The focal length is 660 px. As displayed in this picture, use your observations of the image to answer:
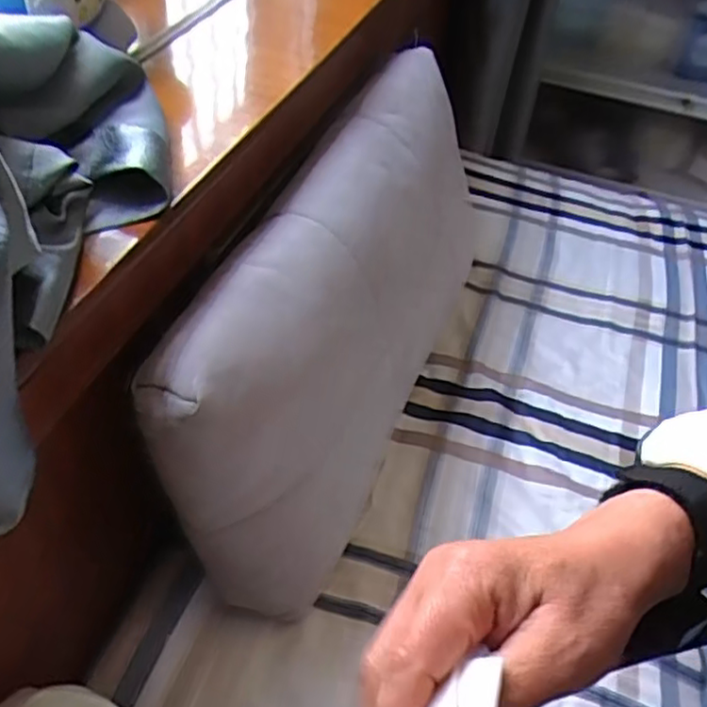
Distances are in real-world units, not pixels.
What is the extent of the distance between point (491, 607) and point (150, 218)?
41.5cm

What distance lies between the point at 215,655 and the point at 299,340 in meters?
0.354

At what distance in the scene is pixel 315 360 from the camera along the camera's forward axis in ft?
2.130

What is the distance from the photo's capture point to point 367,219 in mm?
830

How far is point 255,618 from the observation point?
0.730 metres

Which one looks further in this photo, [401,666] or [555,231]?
[555,231]

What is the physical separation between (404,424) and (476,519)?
0.554 feet

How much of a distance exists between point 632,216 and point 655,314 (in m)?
0.378

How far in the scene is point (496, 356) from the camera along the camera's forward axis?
3.550ft

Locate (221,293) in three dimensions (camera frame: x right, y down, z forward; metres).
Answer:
(-0.119, -0.054, 0.597)

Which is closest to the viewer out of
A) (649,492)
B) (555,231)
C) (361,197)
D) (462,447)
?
(649,492)

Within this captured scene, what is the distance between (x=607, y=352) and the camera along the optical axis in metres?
1.097

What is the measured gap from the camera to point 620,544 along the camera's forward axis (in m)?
0.290

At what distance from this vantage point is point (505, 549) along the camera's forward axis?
0.268m

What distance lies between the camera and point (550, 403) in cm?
100.0

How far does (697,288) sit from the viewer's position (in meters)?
1.196

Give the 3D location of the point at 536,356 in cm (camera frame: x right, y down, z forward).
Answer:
(29.6, 0.5, 107.1)

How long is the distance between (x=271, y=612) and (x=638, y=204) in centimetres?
120.0

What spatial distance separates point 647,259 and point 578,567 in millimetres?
1141

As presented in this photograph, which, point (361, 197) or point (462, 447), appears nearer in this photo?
point (361, 197)

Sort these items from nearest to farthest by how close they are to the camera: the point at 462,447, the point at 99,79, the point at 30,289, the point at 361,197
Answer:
1. the point at 30,289
2. the point at 99,79
3. the point at 361,197
4. the point at 462,447

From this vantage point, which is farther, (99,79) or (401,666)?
(99,79)

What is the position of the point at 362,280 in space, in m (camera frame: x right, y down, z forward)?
(0.010, -0.083, 0.753)
